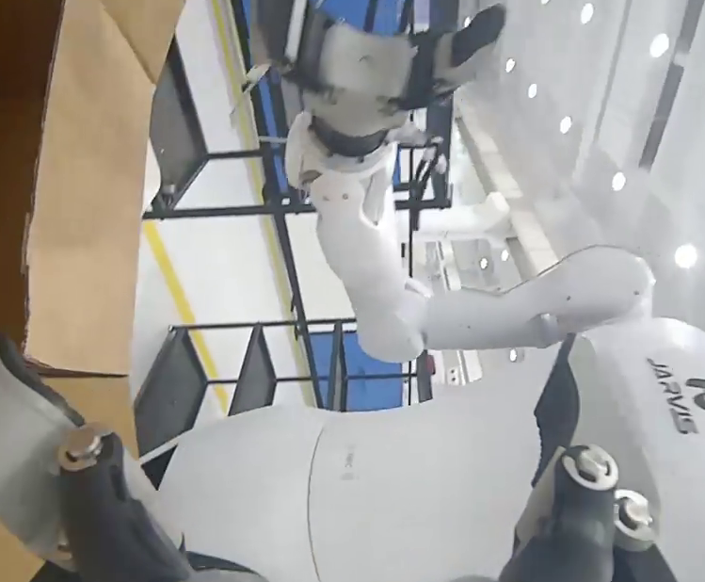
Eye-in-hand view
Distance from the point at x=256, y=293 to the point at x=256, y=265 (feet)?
I'd say 0.7 feet.

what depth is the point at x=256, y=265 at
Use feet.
10.5 feet or so.

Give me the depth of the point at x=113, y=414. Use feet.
Its depth is about 0.9 feet.

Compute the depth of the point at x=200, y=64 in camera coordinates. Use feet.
Estimated at 8.1 feet.

